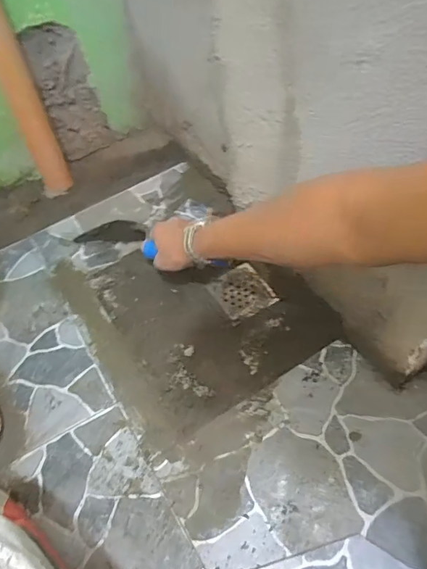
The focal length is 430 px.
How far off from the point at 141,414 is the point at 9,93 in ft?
1.860

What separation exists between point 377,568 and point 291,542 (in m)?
0.097

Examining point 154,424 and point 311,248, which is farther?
point 154,424

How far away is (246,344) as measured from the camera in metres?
0.662

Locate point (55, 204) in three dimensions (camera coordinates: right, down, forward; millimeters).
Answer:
(-330, -163, 902)

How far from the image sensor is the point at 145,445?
0.574 m

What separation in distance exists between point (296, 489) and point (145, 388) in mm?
252

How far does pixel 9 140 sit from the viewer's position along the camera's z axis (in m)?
0.857

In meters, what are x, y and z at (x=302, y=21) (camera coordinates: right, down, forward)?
(0.088, -0.259, 0.453)

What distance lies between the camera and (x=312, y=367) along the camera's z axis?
2.036 feet

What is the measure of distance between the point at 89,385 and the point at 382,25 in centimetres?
55.2

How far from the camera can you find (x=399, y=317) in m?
0.537

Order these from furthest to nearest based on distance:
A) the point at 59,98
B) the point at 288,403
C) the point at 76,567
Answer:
1. the point at 59,98
2. the point at 288,403
3. the point at 76,567

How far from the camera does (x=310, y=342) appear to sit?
645 millimetres

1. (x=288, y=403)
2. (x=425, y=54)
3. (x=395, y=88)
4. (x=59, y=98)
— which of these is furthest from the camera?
(x=59, y=98)

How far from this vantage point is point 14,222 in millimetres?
877

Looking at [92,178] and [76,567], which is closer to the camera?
[76,567]

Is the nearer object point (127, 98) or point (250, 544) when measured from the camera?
point (250, 544)

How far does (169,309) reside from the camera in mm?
711

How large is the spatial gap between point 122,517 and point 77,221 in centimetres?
53.5

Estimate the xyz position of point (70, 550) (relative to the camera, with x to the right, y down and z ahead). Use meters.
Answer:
(-0.175, 0.326, 0.495)

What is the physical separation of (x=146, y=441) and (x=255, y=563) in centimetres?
20.4

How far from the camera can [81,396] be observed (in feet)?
2.041
